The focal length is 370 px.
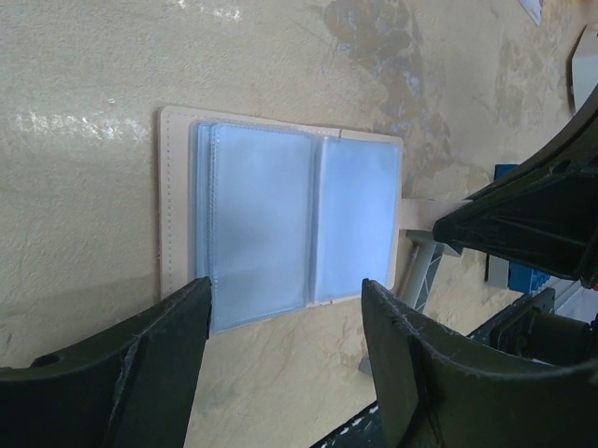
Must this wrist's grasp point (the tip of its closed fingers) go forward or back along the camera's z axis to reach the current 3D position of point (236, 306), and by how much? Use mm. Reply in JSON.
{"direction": "forward", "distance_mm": 27}

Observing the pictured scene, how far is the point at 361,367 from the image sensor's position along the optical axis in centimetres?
26.2

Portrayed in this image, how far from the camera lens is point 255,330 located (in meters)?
0.197

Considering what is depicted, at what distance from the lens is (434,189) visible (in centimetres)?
29.7

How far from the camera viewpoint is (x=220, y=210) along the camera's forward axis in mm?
163

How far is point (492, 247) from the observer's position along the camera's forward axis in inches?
8.68

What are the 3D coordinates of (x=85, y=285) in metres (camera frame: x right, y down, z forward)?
(-0.085, 0.022, 0.139)

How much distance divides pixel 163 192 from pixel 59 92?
50 millimetres

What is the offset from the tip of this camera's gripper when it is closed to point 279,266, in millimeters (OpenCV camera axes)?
(-5, -4, 40)

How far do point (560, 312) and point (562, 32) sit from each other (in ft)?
1.385

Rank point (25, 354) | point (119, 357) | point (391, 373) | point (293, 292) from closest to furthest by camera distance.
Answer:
point (119, 357), point (391, 373), point (25, 354), point (293, 292)

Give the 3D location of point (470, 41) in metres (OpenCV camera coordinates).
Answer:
(0.138, -0.155, 0.301)

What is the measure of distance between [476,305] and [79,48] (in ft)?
1.304

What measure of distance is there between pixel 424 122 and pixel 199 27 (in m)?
0.181

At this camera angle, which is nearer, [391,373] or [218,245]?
[391,373]

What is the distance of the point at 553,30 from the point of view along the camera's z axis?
420 millimetres

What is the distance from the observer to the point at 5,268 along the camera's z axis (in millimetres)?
123

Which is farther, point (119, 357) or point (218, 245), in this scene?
point (218, 245)

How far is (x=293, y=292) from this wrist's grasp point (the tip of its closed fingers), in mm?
49

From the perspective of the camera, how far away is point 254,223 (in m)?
0.175

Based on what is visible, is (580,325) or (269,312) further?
(580,325)

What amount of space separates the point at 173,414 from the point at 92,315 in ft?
0.208

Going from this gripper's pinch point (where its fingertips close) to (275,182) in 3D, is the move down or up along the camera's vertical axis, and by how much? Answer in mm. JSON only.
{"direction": "up", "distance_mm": 46}

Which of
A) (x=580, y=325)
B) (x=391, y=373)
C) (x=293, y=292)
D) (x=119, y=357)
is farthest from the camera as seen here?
(x=580, y=325)

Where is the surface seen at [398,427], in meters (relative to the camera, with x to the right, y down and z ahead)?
(0.024, 0.052, 0.094)

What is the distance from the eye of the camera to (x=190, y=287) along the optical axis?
0.130 meters

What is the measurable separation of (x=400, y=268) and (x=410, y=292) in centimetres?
2.1
